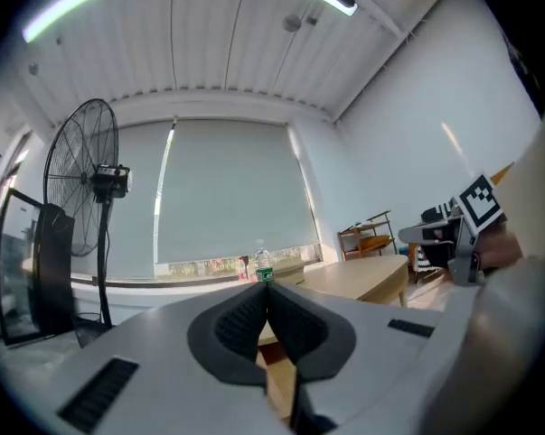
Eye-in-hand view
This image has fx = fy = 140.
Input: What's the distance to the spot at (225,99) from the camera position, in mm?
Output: 1706 millimeters.
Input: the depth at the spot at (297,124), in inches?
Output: 82.2 inches.
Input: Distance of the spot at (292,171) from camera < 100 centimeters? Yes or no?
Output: No.
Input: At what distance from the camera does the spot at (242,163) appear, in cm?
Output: 176.4 centimeters.
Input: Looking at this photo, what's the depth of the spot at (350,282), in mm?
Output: 509 millimeters.
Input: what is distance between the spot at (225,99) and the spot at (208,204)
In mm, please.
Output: 1763 millimeters.
